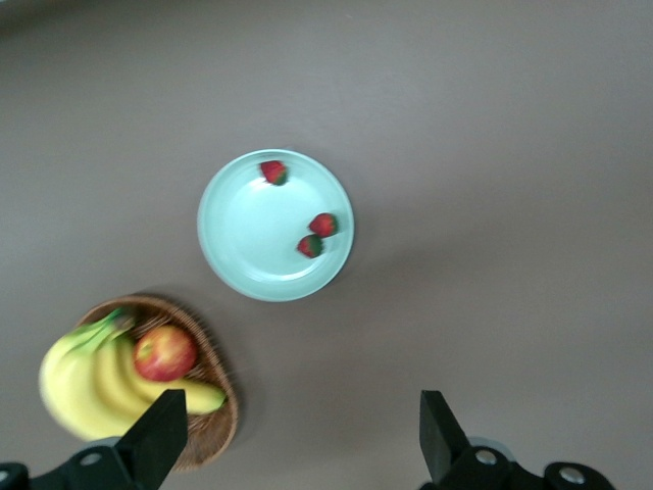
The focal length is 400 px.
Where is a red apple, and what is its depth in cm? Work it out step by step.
Location: (166, 351)
Edges: (134, 353), (196, 353)
Apparent size = 196 - 134 = 62 px
Actual size ≈ 7.8 cm
Distance from the camera = focal length · actual size / apparent size = 400 · 7.8 / 62 = 50.3 cm
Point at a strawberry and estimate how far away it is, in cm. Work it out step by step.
Location: (322, 225)
Edges: (316, 216), (334, 234)
Apparent size = √((334 - 316)² + (234 - 216)²) = 25 px
Actual size ≈ 3.2 cm
Distance from the camera = focal length · actual size / apparent size = 400 · 3.2 / 25 = 51.2 cm
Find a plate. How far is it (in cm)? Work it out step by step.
Location: (252, 222)
Edges: (198, 225), (353, 225)
Apparent size = 353 - 198 = 155 px
Actual size ≈ 19.8 cm
Distance from the camera = focal length · actual size / apparent size = 400 · 19.8 / 155 = 51.1 cm
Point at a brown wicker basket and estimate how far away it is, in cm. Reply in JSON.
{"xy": [211, 431], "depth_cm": 59.0}
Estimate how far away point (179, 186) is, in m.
0.52
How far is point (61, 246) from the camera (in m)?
0.54
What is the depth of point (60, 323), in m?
0.57
